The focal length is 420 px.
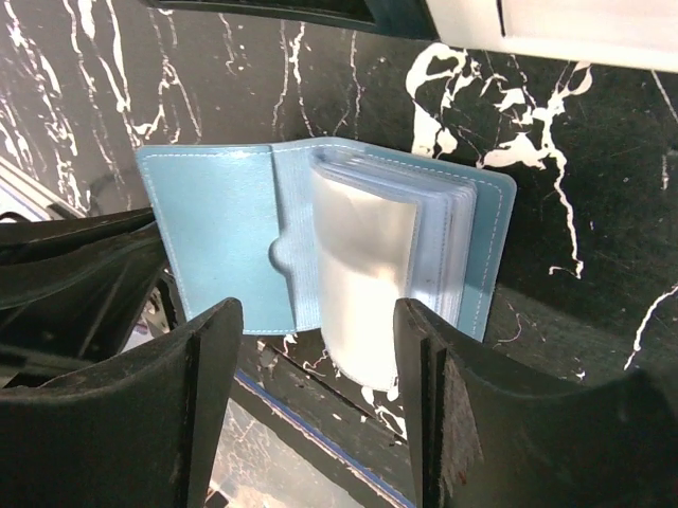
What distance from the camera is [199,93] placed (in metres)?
0.210

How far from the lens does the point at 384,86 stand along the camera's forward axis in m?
0.148

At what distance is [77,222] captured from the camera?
184 millimetres

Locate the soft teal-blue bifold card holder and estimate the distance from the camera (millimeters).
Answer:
[217,238], 190 millimeters

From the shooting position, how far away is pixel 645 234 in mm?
121

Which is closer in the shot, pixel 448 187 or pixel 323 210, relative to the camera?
pixel 448 187

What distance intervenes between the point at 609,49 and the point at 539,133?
0.049m

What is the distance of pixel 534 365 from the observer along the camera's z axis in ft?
0.553

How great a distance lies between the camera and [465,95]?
0.133 metres

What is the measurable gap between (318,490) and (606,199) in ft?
1.214

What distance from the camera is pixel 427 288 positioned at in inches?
5.98

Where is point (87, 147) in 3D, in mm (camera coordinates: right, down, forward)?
(-196, -86, 321)

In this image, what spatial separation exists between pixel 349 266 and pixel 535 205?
68mm

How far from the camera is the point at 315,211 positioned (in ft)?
0.551

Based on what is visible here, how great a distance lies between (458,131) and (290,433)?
29.9 cm

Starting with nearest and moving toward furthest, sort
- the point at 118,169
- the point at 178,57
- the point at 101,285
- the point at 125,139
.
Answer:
the point at 101,285 < the point at 178,57 < the point at 125,139 < the point at 118,169

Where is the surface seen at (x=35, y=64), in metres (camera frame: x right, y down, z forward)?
(-0.223, -0.143, 0.303)

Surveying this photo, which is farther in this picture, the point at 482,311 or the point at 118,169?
the point at 118,169
